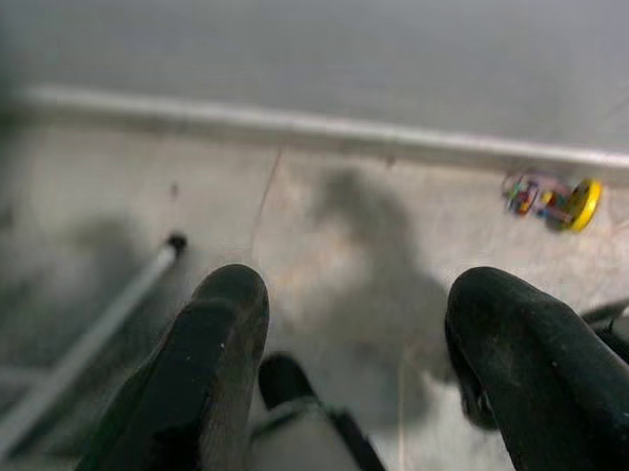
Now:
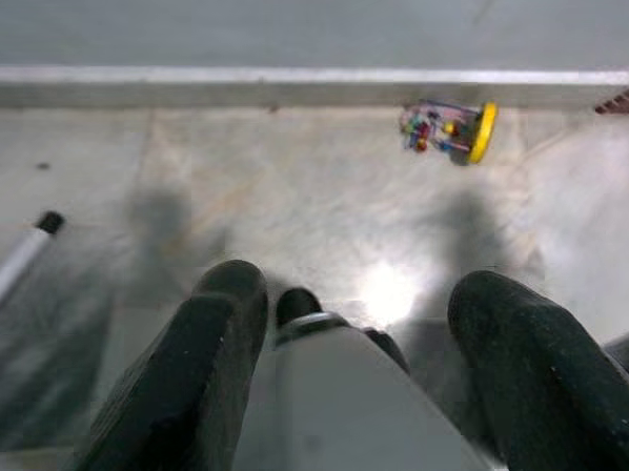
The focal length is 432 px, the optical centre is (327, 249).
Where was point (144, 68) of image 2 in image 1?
[295, 114]
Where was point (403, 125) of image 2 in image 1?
[505, 190]
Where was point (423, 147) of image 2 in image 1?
[524, 212]
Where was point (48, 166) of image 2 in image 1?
[178, 190]
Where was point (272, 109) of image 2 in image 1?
[389, 162]
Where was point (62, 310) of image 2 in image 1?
hidden
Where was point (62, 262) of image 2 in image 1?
[179, 282]
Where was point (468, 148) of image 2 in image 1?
[567, 218]
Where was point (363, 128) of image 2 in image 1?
[469, 189]
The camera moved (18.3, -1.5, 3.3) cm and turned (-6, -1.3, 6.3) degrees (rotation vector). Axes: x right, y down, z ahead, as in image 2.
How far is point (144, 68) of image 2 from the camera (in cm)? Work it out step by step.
Same point in image 1: (295, 114)
Lens distortion: small
Without the rotation = (295, 114) rotated by (6, 1.3, -6.3) degrees = (286, 67)
Shift in x = 286 - 144 = 142 px
Pixels from centre = 286 - 327 = -41 px
Depth = (focal length · move right - pixels from centre · move ahead) / shift = (432 · 18.3 - (-41) · 3.3) / 142 = (7905.6 - (-135.3)) / 142 = 8040.9 / 142 = 56.6 cm
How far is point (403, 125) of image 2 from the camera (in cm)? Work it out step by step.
Same point in image 1: (505, 190)
Lens distortion: small
Without the rotation = (505, 190) rotated by (6, 1.3, -6.3) degrees = (510, 122)
Shift in x = 510 - 403 = 107 px
Pixels from centre = 510 - 327 = 183 px
Depth = (focal length · move right - pixels from centre · move ahead) / shift = (432 · 18.3 - 183 · 3.3) / 107 = (7905.6 - 603.9) / 107 = 7301.7 / 107 = 68.2 cm
